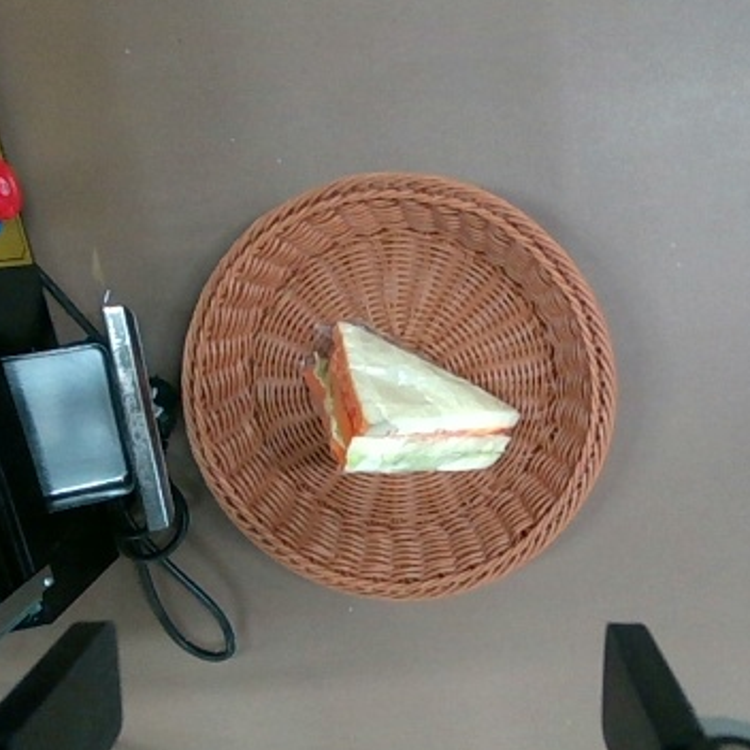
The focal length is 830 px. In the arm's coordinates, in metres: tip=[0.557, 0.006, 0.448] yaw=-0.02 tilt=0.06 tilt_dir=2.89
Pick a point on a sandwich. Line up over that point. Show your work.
Sandwich: pixel (408, 408)
Where the gripper would land: (441, 353)
Error right in the image ≈ -0.019 m
Error up in the image ≈ -0.022 m
Image right, in the arm's axes = (cos(yaw), sin(yaw)) = (cos(-0.02), sin(-0.02)) = (1.000, -0.020)
Image up, in the arm's axes = (-sin(yaw), cos(yaw)) = (0.020, 1.000)
Move = error right × image right + error up × image up = -0.019 × (1.000, -0.020) + (-0.022) × (0.020, 1.000) = (-0.019, -0.022) m
Goal = tip + move = (0.557, 0.006) + (-0.019, -0.022) = (0.538, -0.016) m
Length of the move = √((-0.019)² + (-0.022)²) = 0.029 m
Already lined up (within 0.02 m)? 0.029 ≥ 0.02, so no
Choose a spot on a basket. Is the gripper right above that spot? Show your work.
Basket: pixel (265, 278)
Where the gripper would land: (441, 353)
Error right in the image ≈ -0.121 m
Error up in the image ≈ 0.055 m
Image right, in the arm's axes = (cos(yaw), sin(yaw)) = (cos(-0.02), sin(-0.02)) = (1.000, -0.020)
Image up, in the arm's axes = (-sin(yaw), cos(yaw)) = (0.020, 1.000)
Move = error right × image right + error up × image up = -0.121 × (1.000, -0.020) + 0.055 × (0.020, 1.000) = (-0.120, 0.057) m
Goal = tip + move = (0.557, 0.006) + (-0.120, 0.057) = (0.437, 0.063) m
Length of the move = √((-0.120)² + 0.057²) = 0.133 m
Lined up (within 0.02 m)? 0.133 ≥ 0.02, so no
